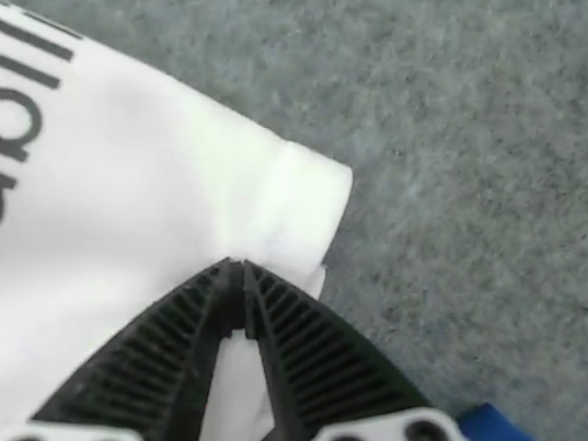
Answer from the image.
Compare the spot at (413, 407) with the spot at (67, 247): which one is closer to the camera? spot at (413, 407)
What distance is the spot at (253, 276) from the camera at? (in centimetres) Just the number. 12.1
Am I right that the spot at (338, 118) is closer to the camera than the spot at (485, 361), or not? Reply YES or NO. YES.
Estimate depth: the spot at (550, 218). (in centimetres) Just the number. 14.8
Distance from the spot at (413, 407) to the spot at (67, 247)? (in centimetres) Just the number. 8.2
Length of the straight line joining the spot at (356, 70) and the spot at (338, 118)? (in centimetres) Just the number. 1.3
